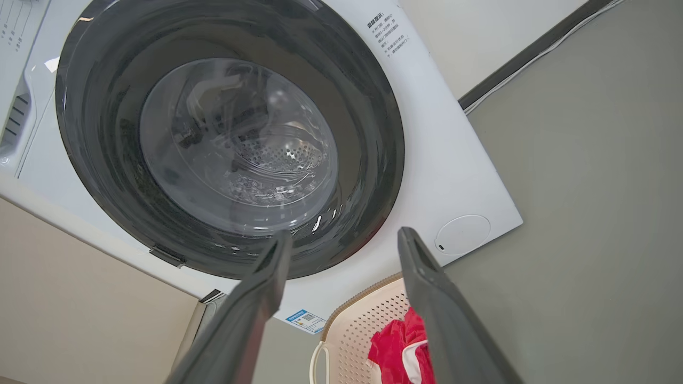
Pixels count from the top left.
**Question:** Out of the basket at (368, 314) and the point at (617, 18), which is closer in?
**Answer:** The basket at (368, 314).

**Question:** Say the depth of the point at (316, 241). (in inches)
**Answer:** 19.4 inches.

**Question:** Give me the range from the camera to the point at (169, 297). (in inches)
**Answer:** 47.4 inches.

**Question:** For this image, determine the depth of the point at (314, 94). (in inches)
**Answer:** 13.4 inches.

